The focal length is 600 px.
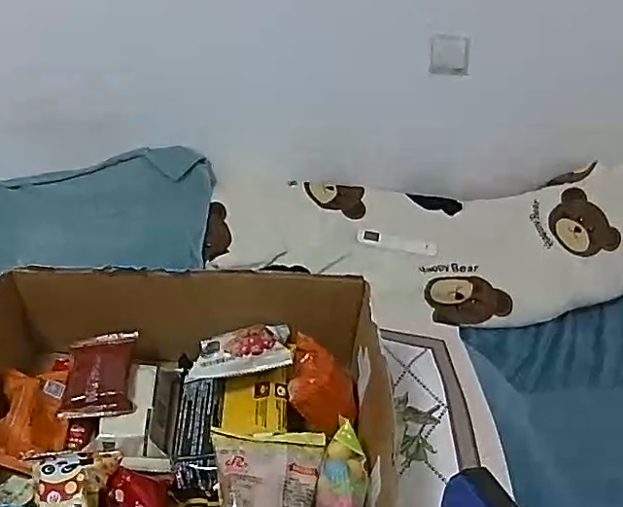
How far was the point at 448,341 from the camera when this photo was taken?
26.01 inches

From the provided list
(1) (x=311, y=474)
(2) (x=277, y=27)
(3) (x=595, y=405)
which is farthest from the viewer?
(2) (x=277, y=27)

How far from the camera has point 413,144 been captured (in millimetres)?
1321

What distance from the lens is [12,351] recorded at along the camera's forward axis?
51.7cm

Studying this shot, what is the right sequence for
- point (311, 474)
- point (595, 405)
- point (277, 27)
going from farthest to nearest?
point (277, 27) → point (595, 405) → point (311, 474)

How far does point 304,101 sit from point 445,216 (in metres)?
0.389

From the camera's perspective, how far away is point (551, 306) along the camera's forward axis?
113.9cm

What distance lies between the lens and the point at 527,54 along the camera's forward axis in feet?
3.889

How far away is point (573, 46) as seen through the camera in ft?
3.818

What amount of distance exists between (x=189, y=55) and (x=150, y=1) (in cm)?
14.6

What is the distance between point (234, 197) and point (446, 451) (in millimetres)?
912

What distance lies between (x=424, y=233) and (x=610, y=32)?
0.627 metres

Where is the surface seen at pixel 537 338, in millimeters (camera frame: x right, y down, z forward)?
(452, 156, 1120)

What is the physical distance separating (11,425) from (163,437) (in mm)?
131

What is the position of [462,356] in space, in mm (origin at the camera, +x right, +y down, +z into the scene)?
(166, 108, 633)

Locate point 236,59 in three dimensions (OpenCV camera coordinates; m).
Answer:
(-0.147, -0.411, 1.223)

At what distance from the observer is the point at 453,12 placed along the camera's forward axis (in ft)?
3.770

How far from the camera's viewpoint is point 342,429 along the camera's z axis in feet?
1.414

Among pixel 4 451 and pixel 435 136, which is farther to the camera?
pixel 435 136

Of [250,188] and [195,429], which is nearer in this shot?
[195,429]

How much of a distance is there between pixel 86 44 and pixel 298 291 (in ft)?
3.118

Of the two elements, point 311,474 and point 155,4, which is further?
point 155,4

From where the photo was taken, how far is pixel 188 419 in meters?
0.482
